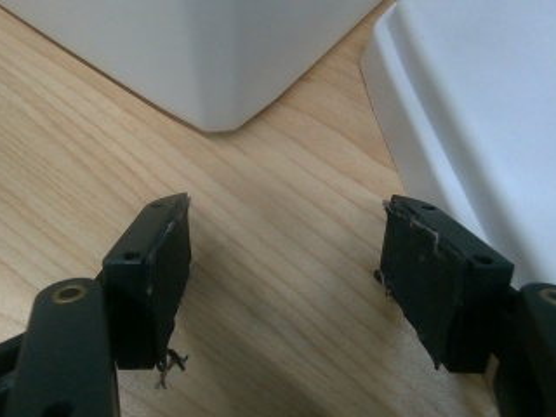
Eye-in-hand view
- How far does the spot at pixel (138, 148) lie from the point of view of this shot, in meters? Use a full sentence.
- The camera sees the spot at pixel (138, 148) at a depth of 0.126 meters.
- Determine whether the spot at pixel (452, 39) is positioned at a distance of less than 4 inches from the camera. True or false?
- False
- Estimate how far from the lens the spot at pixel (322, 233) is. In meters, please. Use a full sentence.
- In this image, the depth of the spot at pixel (322, 233) is roughly 0.116 meters.
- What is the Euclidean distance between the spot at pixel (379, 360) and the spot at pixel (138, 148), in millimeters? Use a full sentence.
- The real-world distance between the spot at pixel (379, 360) and the spot at pixel (138, 148) is approximately 99 millimeters.
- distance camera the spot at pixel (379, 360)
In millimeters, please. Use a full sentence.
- The distance from the camera to the spot at pixel (379, 360) is 99 millimeters.
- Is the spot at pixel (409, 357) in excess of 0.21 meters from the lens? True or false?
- False
